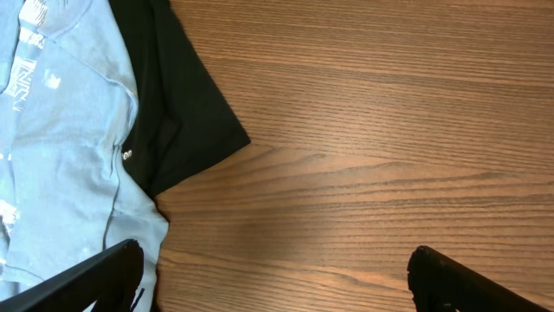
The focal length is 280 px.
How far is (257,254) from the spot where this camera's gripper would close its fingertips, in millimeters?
218

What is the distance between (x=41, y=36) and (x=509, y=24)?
488 mm

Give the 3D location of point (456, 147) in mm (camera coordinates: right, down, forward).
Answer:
(190, -9, 296)

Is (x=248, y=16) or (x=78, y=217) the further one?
(x=248, y=16)

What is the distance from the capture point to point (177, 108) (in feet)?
0.976

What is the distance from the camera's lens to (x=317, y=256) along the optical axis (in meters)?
0.299

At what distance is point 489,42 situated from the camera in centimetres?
29.7

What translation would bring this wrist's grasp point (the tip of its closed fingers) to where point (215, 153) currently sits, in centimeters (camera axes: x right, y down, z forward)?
(-6.5, -3.7, 20.5)

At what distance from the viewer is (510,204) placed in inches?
11.58

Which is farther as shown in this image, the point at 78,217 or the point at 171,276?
the point at 171,276

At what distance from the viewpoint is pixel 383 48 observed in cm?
30.0

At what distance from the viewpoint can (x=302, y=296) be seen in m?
0.298

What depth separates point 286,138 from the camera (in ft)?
0.989

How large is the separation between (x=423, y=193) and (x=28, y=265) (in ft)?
1.353

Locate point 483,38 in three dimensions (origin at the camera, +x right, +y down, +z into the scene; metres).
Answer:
(0.219, -0.126, 0.297)

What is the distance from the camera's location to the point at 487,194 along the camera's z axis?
29.5cm

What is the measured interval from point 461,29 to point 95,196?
0.412m

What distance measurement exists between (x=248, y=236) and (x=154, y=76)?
7.58 inches

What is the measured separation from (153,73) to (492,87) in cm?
35.7

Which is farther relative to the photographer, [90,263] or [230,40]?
[230,40]

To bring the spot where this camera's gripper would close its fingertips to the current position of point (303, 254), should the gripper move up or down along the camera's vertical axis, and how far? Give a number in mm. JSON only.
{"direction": "down", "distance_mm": 70}

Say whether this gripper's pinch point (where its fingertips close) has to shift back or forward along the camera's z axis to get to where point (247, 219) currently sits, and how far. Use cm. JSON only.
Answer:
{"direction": "forward", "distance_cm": 20.6}

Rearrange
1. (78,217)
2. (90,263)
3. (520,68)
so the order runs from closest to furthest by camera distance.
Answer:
(90,263)
(78,217)
(520,68)

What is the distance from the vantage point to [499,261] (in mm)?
294

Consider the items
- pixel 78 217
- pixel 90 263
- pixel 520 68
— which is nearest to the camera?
pixel 90 263

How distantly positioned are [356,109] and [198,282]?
0.824 feet

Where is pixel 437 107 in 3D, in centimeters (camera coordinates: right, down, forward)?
(17.0, -5.3, 29.8)
